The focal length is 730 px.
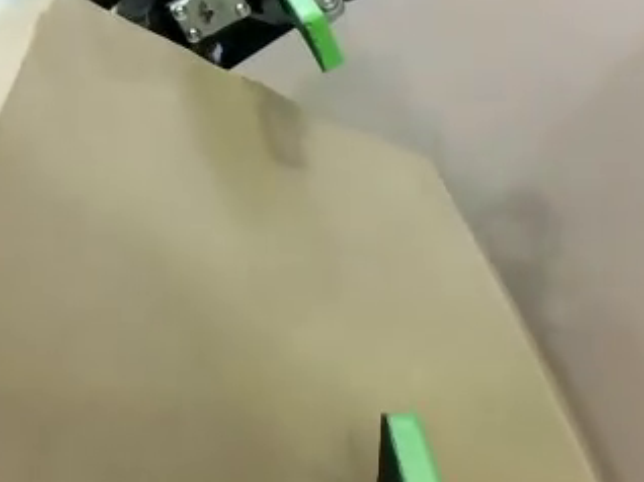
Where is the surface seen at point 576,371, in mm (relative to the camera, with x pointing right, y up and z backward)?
(116, -59, -317)

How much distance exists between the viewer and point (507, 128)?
1.515 ft

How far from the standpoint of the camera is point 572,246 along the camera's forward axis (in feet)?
1.209

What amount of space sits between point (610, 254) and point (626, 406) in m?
0.089

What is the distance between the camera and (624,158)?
15.36 inches

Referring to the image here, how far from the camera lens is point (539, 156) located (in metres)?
0.429

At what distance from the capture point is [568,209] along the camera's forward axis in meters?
0.388

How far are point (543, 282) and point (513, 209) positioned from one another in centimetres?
6.2

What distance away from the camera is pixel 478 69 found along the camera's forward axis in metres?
0.526

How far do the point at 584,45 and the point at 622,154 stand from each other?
12.3 centimetres

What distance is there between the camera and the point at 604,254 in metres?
0.354

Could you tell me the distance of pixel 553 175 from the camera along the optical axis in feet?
1.350

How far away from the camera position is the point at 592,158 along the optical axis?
40.4 cm

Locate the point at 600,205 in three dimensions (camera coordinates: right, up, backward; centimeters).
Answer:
(15.0, 1.9, -37.6)

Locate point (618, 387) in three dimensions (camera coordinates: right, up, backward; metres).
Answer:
(0.131, -0.063, -0.300)
